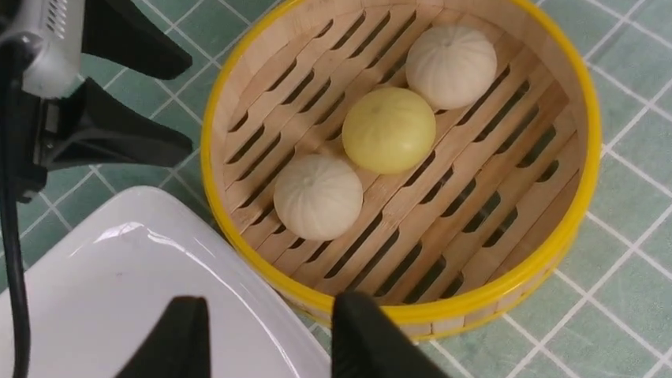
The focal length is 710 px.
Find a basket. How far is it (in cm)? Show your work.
Location: (460, 237)
Edges: (205, 114), (595, 182)
Size in pixels = √((595 - 205)² + (182 - 114)²) = 396 px
Physical size ≈ 21.9 cm
Distance from the camera = focal length · physical size / size in pixels = 710 · 21.9 / 396 = 39.3 cm
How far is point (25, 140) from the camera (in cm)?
29.3
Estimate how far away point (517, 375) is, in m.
0.40
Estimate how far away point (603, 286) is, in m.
0.41
